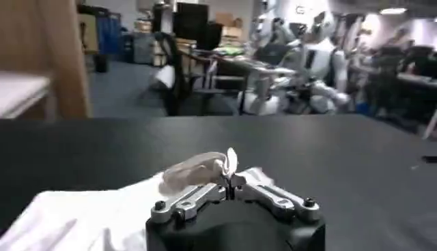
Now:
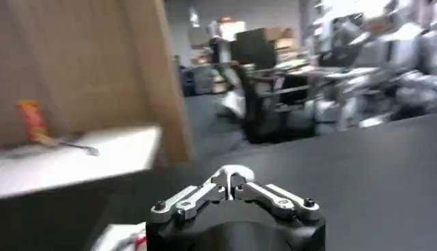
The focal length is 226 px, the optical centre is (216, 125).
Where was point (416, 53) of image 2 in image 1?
[328, 66]
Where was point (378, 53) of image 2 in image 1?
[301, 59]
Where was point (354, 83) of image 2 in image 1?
[278, 82]
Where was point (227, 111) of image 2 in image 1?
[159, 85]
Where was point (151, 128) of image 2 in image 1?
[40, 78]
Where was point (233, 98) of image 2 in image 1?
[168, 73]
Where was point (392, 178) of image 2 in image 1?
[254, 161]
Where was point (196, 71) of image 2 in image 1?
[136, 37]
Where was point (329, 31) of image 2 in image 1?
[270, 29]
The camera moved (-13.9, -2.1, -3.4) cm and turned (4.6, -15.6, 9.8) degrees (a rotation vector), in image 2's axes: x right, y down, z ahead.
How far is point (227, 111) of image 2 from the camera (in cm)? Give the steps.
Same point in image 1: (159, 85)
Lens distortion: small
Corrected for the turn = (159, 85) rotated by (-4.6, 15.6, -9.8) degrees = (218, 109)
Shift in x = 218 - 227 = -9 px, too small to triangulate
Depth: about 401.4 cm
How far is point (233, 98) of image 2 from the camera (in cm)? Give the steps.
Same point in image 1: (168, 73)
Lens distortion: small
Corrected for the turn = (168, 73) rotated by (-4.6, 15.6, -9.8) degrees = (224, 96)
Shift in x = 224 - 233 = -9 px, too small to triangulate
Depth: about 376.5 cm
